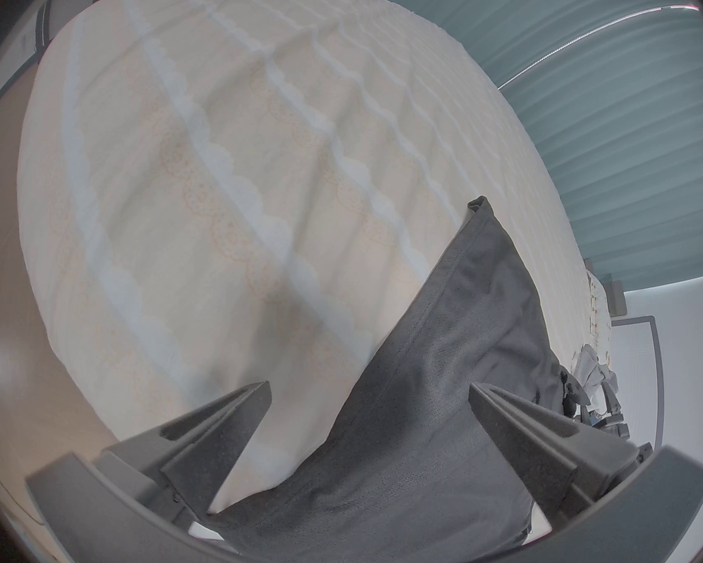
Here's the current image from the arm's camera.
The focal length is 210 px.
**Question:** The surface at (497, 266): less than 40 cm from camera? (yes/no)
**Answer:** yes

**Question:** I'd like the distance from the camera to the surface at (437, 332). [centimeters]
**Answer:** about 14.4 cm

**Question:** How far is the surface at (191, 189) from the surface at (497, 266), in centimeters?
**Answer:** about 25.9 cm

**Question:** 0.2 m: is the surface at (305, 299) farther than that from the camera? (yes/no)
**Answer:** no

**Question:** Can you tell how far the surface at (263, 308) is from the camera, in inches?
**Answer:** about 3.9 in

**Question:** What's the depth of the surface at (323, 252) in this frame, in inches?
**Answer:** about 4.7 in

